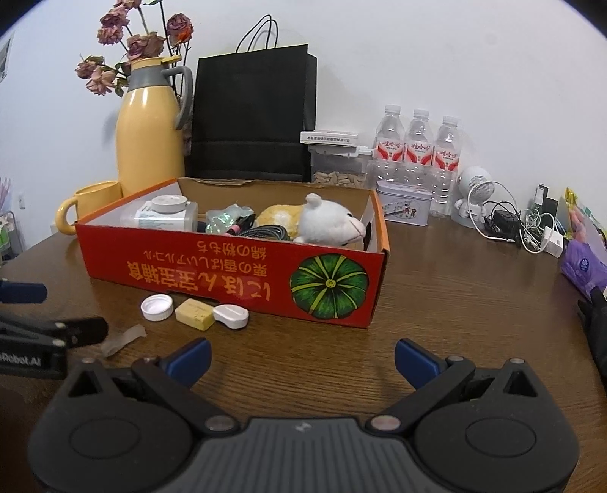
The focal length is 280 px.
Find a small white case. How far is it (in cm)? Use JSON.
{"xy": [231, 317], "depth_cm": 21.4}
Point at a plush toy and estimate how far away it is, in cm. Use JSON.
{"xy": [323, 222], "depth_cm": 24.7}
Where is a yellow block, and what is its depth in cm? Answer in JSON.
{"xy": [194, 313], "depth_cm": 21.6}
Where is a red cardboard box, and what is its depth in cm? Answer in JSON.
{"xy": [228, 277], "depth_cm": 22.6}
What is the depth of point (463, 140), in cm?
50.8
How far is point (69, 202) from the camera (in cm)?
35.1
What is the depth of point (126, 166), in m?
0.416
